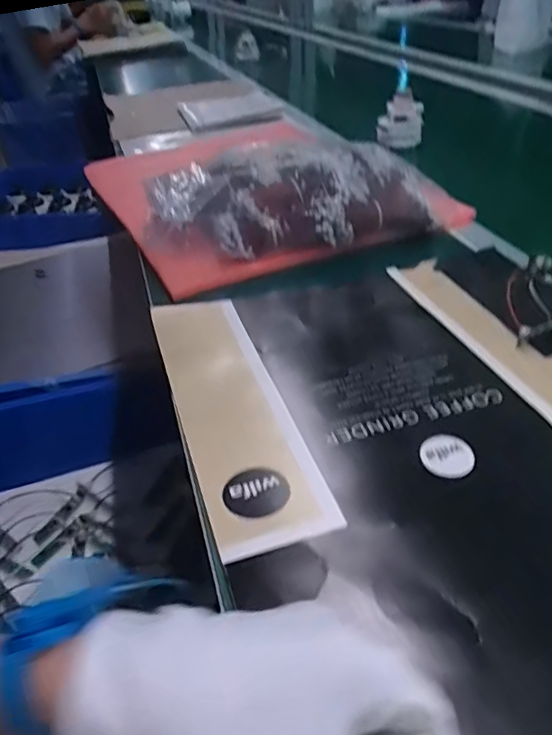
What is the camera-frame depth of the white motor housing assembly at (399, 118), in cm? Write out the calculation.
Edge pixels: (397, 89), (397, 149)
True size across the line of sight ≈ 10.2 cm
Size in the image = 149 - 89 = 60 px
Focal length ≈ 590 px
Depth = focal length · true size / size in the image = 590 · 10.2 / 60 = 100.3 cm
